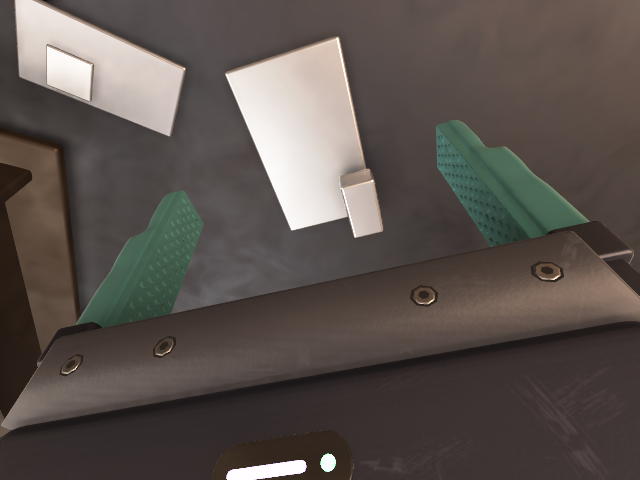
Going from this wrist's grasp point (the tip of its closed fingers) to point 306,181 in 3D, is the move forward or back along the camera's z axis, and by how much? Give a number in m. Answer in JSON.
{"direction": "forward", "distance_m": 0.164}

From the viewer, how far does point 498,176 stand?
10.0 centimetres

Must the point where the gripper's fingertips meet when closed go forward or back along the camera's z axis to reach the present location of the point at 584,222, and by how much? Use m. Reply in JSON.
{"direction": "back", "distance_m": 0.071}

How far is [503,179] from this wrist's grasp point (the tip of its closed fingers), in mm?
78

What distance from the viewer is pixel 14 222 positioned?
321 mm

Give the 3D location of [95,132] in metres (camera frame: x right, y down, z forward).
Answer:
(-0.188, -0.090, 0.282)

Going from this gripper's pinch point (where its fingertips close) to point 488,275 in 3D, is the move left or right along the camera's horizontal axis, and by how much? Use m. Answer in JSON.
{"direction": "right", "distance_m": 0.034}

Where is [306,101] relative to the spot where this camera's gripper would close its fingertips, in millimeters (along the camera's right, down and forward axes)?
(-6, -83, 118)

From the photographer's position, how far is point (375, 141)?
299mm

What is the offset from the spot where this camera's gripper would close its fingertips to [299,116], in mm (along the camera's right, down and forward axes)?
(-12, -73, 125)

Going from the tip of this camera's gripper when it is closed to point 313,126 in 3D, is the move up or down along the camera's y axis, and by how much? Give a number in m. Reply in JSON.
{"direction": "up", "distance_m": 0.067}

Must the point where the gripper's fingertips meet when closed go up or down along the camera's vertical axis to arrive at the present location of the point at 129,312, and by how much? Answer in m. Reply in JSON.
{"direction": "down", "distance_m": 0.049}

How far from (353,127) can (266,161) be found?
8.1 centimetres

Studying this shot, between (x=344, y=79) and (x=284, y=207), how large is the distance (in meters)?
0.129

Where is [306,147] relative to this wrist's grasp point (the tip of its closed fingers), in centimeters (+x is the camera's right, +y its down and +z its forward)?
(-0.7, -5.3, 14.3)

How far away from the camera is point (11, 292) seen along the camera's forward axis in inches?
10.46

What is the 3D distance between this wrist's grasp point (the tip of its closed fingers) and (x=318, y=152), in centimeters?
15.4

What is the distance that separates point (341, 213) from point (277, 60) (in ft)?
0.490

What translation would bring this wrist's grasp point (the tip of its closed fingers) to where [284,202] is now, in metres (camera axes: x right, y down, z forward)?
(-0.030, -0.009, 0.178)

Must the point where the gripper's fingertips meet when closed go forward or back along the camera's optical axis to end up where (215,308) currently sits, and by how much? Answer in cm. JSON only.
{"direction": "back", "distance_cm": 8.0}
